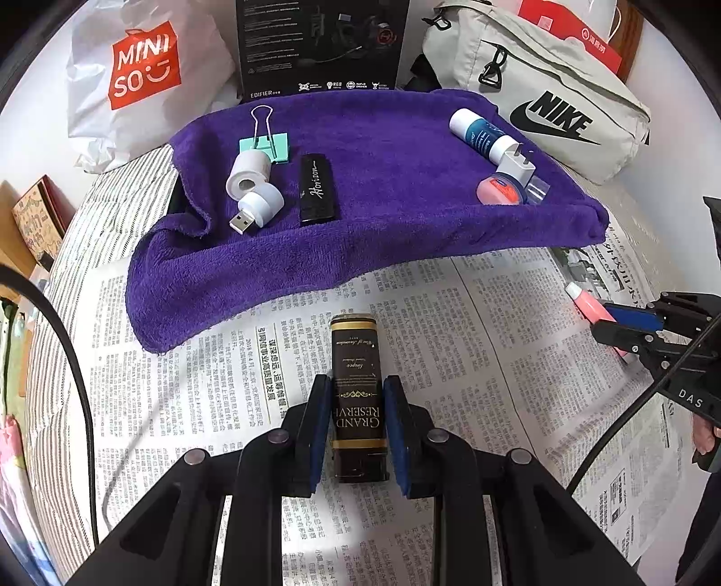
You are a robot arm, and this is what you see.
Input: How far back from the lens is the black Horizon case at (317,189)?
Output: 17 centimetres
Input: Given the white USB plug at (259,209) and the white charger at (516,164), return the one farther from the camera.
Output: the white charger
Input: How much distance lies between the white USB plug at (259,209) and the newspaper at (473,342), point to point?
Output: 15 centimetres
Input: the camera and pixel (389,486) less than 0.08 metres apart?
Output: no
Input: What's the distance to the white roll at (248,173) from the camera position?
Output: 15 centimetres
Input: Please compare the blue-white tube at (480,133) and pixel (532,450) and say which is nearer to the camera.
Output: pixel (532,450)
